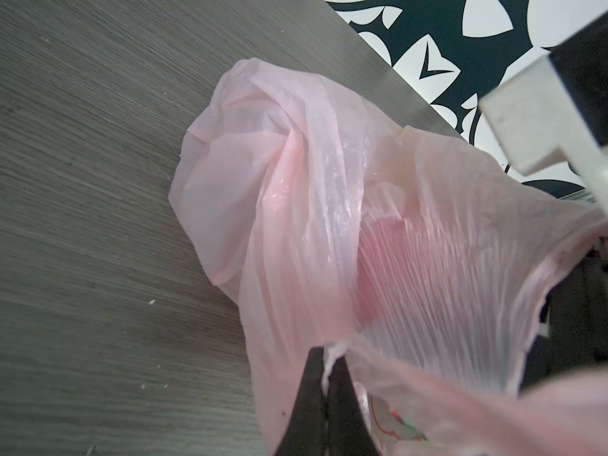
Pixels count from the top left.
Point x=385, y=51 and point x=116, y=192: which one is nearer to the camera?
Point x=116, y=192.
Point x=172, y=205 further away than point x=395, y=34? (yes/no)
No.
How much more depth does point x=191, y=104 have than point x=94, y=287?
7.1 cm.
